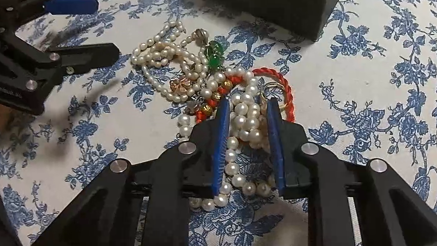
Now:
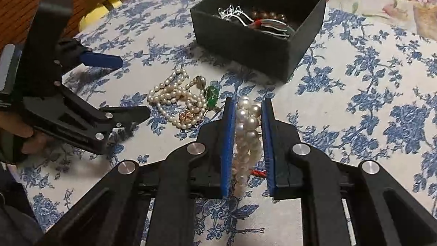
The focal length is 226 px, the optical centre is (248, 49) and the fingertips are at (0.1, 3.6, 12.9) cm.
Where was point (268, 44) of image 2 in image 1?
out of view
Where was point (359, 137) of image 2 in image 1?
[407, 118]
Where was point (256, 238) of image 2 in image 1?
out of view
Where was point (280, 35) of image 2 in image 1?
out of view
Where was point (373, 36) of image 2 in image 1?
out of view
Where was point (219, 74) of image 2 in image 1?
[226, 28]
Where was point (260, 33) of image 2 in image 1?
out of view
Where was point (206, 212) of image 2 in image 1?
[209, 226]
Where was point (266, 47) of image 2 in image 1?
out of view
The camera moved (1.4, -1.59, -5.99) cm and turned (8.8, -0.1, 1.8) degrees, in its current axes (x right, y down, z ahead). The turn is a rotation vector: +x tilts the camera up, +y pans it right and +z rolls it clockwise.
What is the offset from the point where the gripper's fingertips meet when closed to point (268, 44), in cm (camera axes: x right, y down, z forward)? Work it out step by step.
In image 1: out of view, so can't triangulate
Estimated depth: about 21.5 cm
Right of the camera = (x - centre x) * depth / focal length = (268 - 248) * 21.5 / 226 = 1.9 cm
Down from the camera = (y - centre y) * depth / focal length = (44 - 49) * 21.5 / 226 = -0.5 cm
Offset = (right, down, depth) - fingertips = (1.9, -0.5, 21.5) - (0.1, 3.6, 12.9) = (1.8, -4.1, 8.6) cm
Between the fingers? no
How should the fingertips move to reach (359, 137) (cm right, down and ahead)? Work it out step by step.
In image 1: (407, 118)
Lens distortion: too large to triangulate
Estimated depth: about 17.7 cm
Right of the camera: about 10.1 cm
Down from the camera: about 8.0 cm
Offset = (right, down, depth) - fingertips = (10.1, 8.0, 17.7) - (0.1, 3.6, 12.9) = (10.0, 4.4, 4.8) cm
Between the fingers? no
